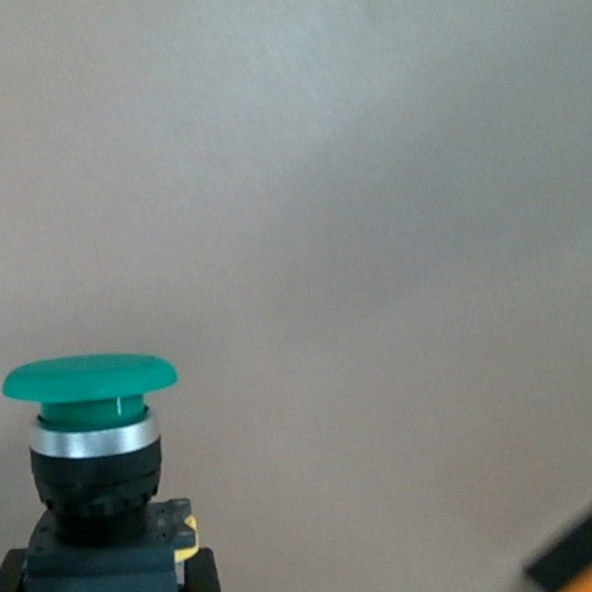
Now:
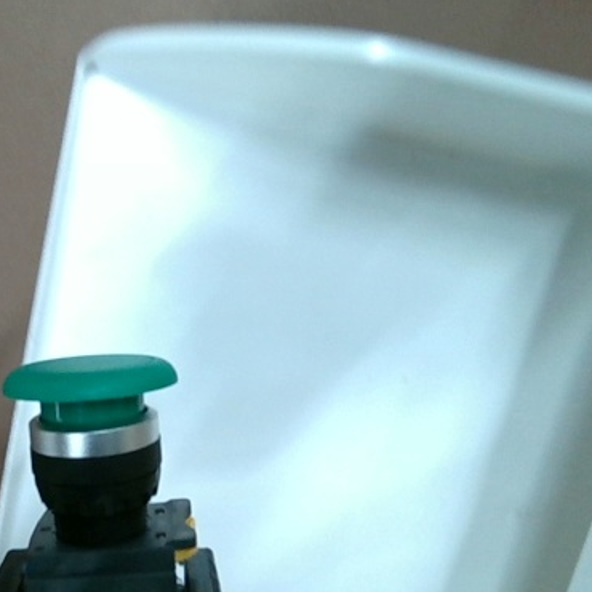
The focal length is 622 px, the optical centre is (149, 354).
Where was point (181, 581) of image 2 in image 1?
on the gripper
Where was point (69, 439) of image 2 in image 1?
moved
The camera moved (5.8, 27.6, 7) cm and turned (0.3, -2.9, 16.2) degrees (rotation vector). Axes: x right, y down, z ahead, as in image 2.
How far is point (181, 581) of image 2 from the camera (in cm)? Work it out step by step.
Match in image 1: it moves with the camera, so can't triangulate
Estimated depth ≈ 14.2 cm
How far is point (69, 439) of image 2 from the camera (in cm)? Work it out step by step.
Match in image 1: it moved, so can't triangulate
Estimated depth ≈ 13.0 cm
